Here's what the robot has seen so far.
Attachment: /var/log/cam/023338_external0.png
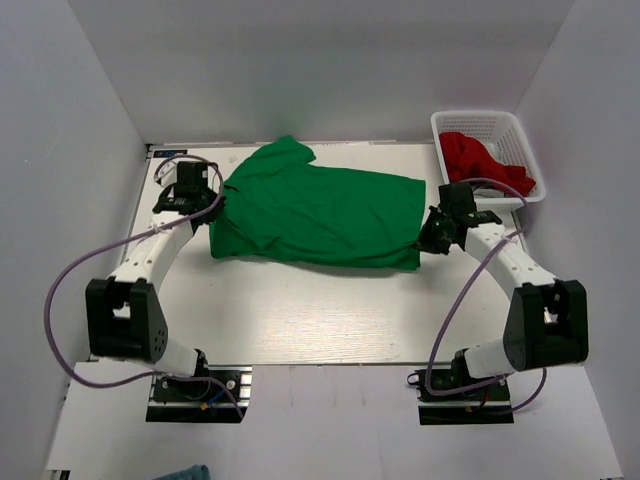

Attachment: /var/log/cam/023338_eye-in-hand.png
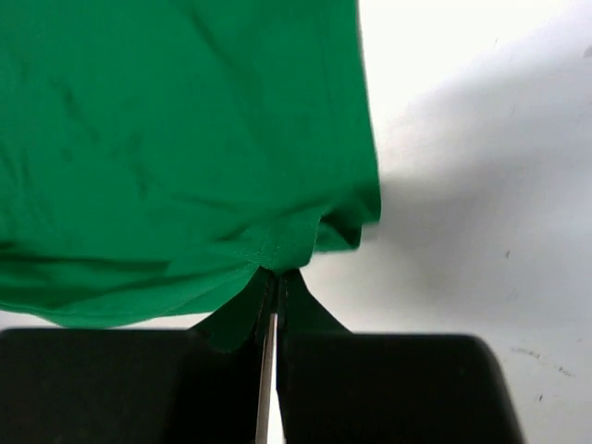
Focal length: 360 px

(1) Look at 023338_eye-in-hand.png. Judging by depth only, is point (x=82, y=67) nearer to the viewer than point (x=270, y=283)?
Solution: no
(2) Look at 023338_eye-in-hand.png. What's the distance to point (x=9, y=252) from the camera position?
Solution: around 30.7 cm
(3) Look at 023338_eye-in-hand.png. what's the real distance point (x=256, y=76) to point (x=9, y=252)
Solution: around 27.2 cm
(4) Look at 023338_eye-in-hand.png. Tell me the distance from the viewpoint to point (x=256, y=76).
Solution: around 19.2 cm
